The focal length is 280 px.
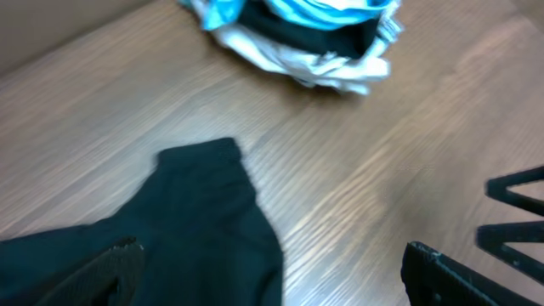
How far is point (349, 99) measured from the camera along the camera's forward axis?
0.424 meters

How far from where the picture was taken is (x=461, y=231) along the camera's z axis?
1.330ft

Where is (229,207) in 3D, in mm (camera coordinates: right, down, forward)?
(-54, 67, 341)

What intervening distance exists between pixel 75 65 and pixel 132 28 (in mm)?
89

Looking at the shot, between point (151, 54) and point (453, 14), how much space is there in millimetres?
553

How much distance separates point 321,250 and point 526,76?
532mm

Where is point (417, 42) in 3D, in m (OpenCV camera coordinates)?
(0.258, -0.198, 0.487)

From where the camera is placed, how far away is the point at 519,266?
0.170m

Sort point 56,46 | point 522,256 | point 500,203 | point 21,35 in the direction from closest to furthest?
point 522,256 → point 21,35 → point 56,46 → point 500,203

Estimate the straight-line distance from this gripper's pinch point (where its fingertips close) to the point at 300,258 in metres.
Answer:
0.272

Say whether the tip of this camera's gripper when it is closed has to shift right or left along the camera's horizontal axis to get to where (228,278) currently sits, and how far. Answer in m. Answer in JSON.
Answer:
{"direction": "left", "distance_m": 0.051}

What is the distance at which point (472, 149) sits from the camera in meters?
0.450

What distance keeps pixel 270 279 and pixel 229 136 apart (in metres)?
0.186

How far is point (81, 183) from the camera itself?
31.6 centimetres

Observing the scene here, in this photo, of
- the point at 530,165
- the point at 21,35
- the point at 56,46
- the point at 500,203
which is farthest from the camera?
the point at 530,165

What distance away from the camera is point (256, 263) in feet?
1.086

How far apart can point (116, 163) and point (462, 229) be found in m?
0.486

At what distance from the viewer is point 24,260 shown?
28.4cm

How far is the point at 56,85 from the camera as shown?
0.339 m

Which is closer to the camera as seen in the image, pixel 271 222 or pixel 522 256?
pixel 522 256

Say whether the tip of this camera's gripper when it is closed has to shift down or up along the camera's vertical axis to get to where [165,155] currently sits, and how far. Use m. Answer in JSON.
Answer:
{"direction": "up", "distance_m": 0.031}

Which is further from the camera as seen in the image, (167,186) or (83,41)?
(83,41)

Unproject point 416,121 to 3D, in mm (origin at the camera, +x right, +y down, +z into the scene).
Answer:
(231, -51, 441)

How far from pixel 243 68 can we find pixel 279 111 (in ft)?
0.270

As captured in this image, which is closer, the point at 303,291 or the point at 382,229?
the point at 303,291

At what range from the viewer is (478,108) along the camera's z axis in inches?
18.77

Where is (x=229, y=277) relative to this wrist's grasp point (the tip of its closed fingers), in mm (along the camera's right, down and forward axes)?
(-50, 111, 225)
